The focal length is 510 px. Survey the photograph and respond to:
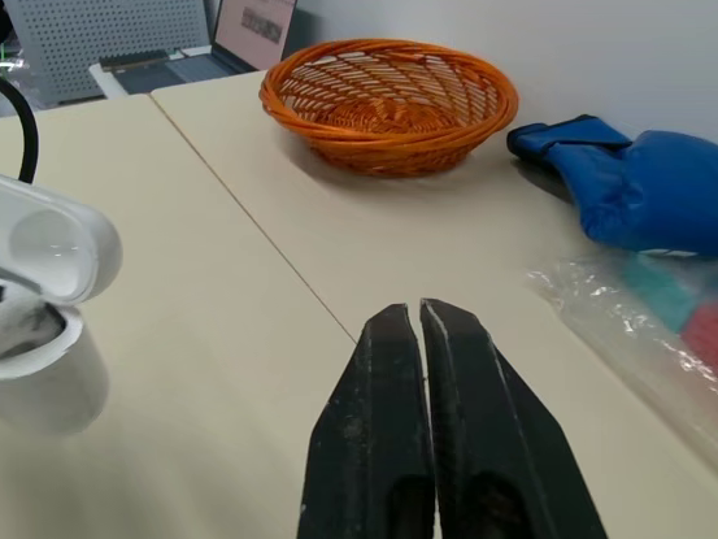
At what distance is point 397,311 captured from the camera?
0.089 m

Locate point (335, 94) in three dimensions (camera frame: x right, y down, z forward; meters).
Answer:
(-0.030, -0.231, 0.662)

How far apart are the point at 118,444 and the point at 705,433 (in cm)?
37.6

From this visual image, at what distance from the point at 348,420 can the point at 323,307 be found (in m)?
0.339

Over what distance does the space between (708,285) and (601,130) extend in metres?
0.225

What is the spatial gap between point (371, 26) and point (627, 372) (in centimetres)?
71.9

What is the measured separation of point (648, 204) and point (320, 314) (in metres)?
0.269

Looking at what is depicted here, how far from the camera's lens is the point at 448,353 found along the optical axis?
7.4 cm

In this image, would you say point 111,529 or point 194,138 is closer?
point 111,529

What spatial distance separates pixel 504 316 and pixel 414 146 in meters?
0.191

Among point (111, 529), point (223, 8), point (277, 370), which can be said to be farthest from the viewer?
point (223, 8)

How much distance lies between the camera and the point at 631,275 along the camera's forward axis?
0.403 m

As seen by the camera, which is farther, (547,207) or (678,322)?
(547,207)

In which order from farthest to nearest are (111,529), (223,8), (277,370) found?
(223,8) → (277,370) → (111,529)

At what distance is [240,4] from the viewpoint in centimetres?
109.8

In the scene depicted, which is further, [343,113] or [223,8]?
[223,8]

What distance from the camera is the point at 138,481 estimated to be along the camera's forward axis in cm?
28.9

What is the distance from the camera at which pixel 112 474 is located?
292 mm

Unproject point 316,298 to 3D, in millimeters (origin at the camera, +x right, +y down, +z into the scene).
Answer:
(-34, 23, 411)

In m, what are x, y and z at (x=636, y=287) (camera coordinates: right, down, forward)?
(0.223, 0.015, 0.394)

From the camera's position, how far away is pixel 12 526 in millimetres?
268

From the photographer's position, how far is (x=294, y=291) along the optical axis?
416 mm

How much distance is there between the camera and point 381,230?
48.4 centimetres
